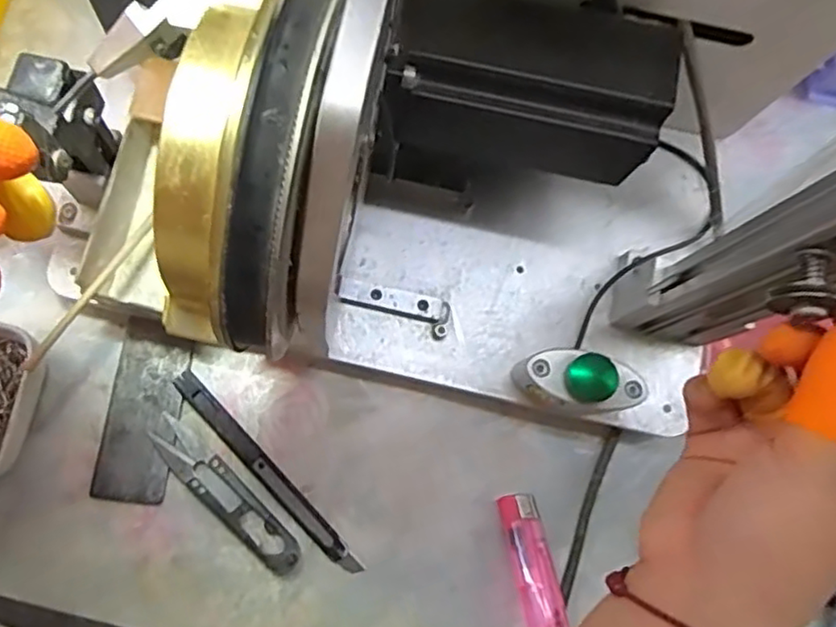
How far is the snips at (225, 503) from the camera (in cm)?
33.4
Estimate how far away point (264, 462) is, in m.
0.333
